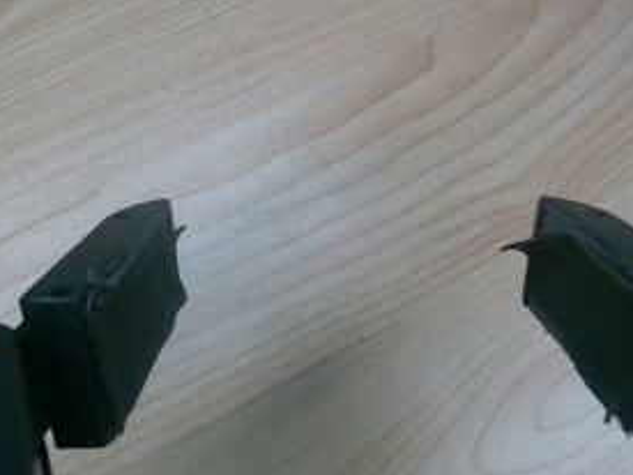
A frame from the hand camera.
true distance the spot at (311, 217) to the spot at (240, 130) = 1.6 inches
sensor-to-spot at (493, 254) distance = 6.3 inches
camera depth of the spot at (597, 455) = 5.5 inches
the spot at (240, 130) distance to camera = 6.9 inches
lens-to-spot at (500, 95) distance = 7.2 inches
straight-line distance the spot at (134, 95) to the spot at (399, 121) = 3.8 inches
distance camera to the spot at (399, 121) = 7.0 inches
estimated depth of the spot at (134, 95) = 7.1 inches
